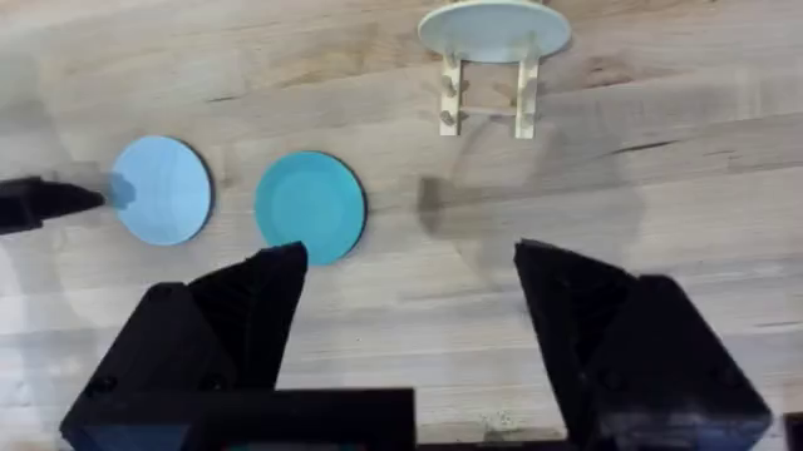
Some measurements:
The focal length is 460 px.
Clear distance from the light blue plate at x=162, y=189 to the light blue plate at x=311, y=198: 4.8cm
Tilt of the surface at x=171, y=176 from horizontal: 3°
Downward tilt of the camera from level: 76°
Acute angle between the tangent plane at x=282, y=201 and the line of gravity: 89°
